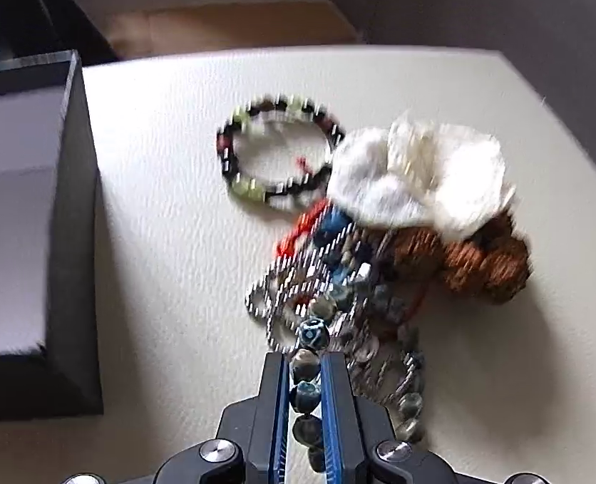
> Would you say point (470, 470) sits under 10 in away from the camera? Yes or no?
yes
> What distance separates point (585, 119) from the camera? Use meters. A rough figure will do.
approximately 0.54 m
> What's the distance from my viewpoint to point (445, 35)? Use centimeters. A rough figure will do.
approximately 80 cm
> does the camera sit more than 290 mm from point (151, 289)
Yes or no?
no
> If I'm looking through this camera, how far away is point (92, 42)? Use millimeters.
approximately 636 mm
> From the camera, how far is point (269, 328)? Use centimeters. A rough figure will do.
approximately 15 cm
